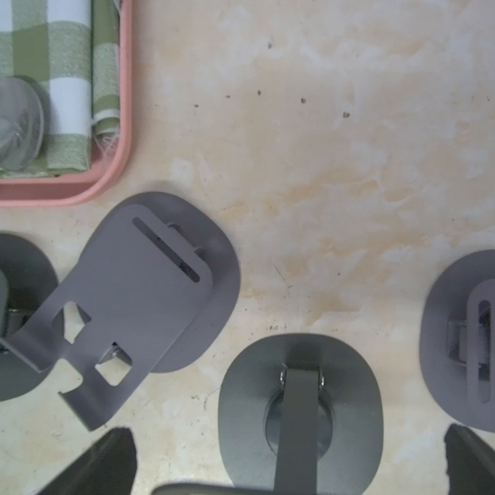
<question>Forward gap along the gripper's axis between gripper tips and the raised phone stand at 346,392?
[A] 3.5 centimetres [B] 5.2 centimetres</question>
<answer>[B] 5.2 centimetres</answer>
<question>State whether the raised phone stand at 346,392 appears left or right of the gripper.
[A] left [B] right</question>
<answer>[B] right</answer>
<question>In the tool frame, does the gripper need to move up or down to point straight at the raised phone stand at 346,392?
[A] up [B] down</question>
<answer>[B] down</answer>
